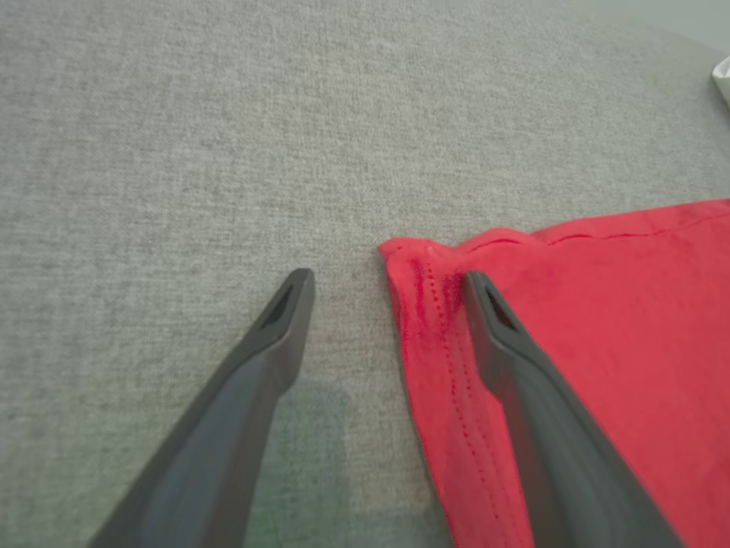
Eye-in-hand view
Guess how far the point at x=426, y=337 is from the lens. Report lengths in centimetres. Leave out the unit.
10.7
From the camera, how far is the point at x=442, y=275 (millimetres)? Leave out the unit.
114
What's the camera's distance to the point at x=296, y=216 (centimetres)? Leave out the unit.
11.2
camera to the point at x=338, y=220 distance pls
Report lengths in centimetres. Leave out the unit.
11.5
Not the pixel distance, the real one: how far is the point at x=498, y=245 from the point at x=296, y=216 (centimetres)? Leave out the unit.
6.8
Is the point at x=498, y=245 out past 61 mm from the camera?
Yes.
